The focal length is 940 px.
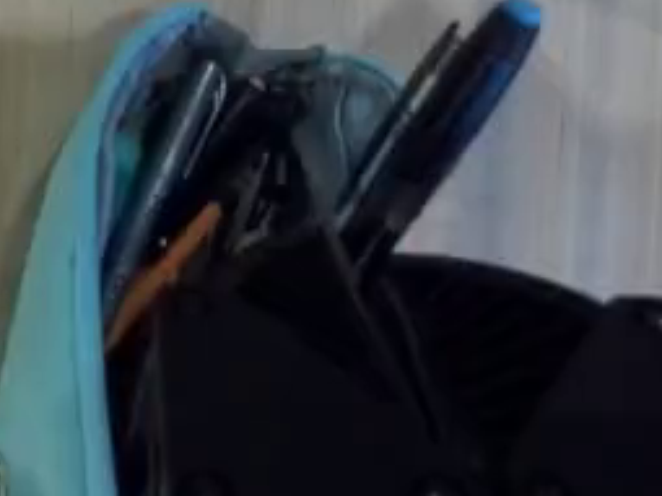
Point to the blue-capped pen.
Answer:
[455, 99]

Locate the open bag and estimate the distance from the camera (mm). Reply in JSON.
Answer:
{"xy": [68, 344], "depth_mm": 269}

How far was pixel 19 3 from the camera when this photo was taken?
33.6 centimetres

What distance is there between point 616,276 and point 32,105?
0.258 meters

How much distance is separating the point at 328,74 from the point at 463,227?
10.9cm

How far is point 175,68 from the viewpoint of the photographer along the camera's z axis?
12.69 inches

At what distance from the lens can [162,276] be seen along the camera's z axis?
318 millimetres

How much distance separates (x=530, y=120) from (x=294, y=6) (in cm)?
11.3

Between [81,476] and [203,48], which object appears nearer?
[81,476]

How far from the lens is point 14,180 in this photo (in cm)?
33.8

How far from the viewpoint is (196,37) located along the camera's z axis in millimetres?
317

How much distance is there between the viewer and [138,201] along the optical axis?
317 millimetres

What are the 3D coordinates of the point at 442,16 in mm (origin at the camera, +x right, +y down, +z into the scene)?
(45, -96, 404)

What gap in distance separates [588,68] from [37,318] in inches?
10.39

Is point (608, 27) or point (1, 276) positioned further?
point (608, 27)

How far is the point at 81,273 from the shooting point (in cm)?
27.2

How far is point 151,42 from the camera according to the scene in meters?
0.287

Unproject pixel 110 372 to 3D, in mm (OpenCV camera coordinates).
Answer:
(-72, 41, 308)
